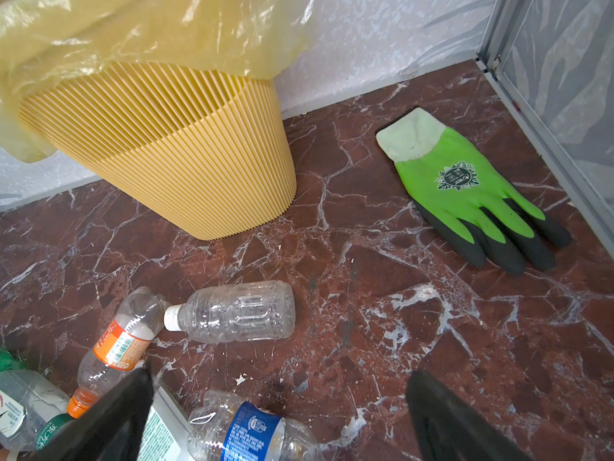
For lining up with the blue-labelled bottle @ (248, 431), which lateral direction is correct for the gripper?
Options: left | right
left
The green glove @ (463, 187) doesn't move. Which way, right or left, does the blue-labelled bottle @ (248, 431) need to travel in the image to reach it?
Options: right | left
right
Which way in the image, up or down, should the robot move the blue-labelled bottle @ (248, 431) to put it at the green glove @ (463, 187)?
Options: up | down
up
